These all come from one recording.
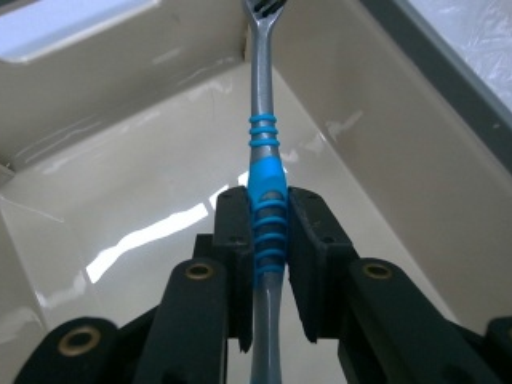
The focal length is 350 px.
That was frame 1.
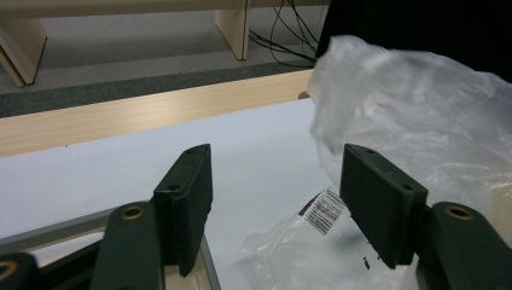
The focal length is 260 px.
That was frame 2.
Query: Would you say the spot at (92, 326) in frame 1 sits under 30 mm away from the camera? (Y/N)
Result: N
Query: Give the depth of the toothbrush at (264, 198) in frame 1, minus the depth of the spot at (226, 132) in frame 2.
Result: -255 mm
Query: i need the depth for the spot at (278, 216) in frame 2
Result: 264 mm
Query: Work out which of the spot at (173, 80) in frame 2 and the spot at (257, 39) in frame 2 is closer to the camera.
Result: The spot at (173, 80) in frame 2
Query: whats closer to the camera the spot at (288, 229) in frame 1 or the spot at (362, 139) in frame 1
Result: The spot at (288, 229) in frame 1
